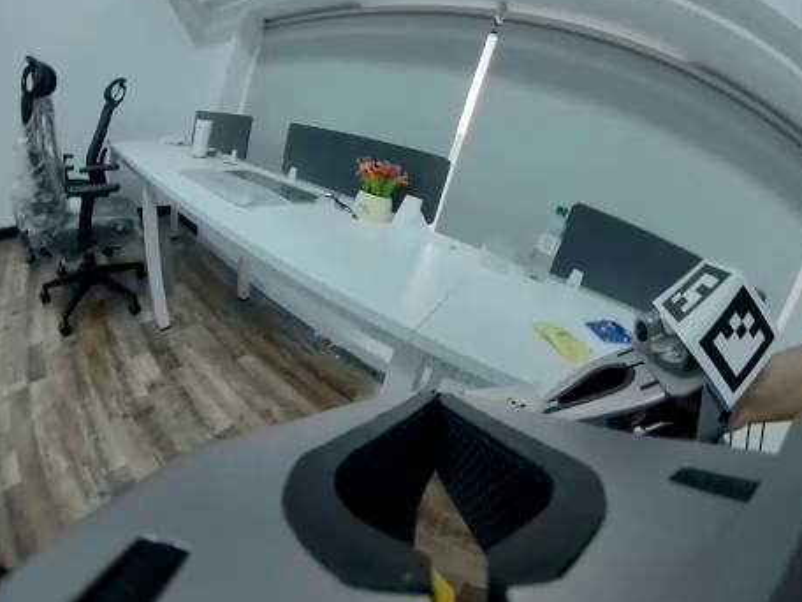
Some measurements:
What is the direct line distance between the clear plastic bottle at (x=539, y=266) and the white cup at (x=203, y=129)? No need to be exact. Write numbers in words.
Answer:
One thousand six hundred twenty-five millimetres.
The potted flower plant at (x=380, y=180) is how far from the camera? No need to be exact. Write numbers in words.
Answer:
Seven hundred eighty-five millimetres.
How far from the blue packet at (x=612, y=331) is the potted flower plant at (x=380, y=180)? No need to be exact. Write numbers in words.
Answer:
Seven hundred thirty-six millimetres.
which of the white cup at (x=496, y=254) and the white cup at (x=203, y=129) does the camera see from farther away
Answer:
The white cup at (x=203, y=129).
